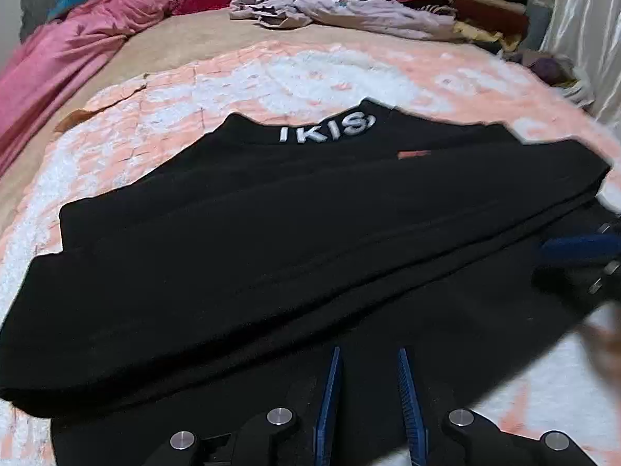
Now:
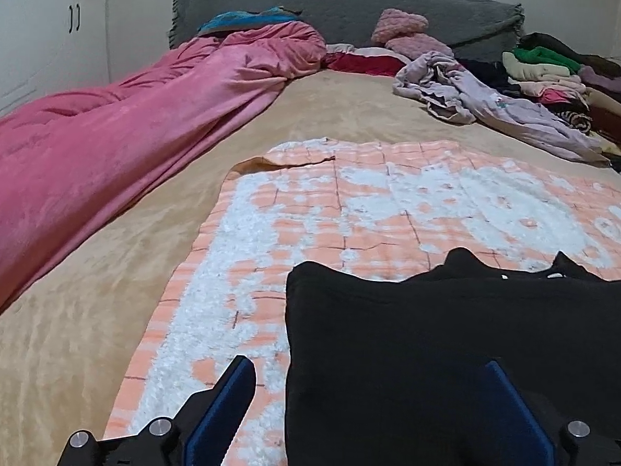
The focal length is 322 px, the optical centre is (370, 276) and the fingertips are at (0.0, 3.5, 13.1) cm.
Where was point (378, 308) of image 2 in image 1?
[125, 198]
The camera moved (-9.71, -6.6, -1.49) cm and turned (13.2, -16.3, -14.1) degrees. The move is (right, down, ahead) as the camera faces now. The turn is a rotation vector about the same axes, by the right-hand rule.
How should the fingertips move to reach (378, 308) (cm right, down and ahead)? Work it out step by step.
In image 1: (125, 198)
Lens distortion: too large to triangulate
Depth ≈ 22.4 cm
Right of the camera = (x - centre x) × depth / focal length = (378 - 370) × 22.4 / 322 = 0.6 cm
Down from the camera = (y - centre y) × depth / focal length = (308 - 276) × 22.4 / 322 = 2.2 cm
Offset = (right, down, depth) - fingertips = (0.6, 2.2, 22.4) - (0.0, 3.5, 13.1) = (0.6, -1.3, 9.3) cm
Is that point where the fingertips would close? no
